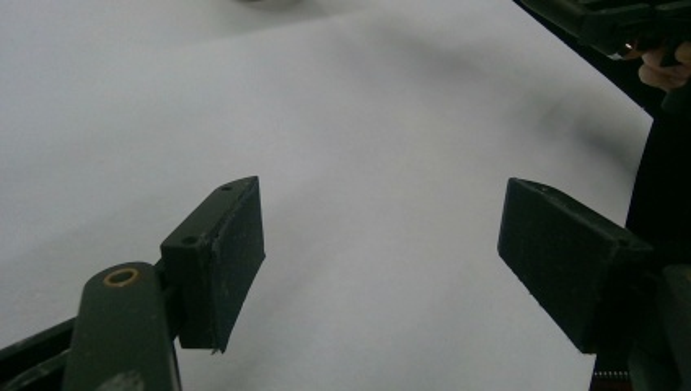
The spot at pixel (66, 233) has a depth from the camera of 5.3 in.
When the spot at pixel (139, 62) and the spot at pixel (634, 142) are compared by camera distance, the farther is the spot at pixel (634, 142).
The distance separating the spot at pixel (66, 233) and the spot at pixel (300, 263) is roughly 3.7 in.
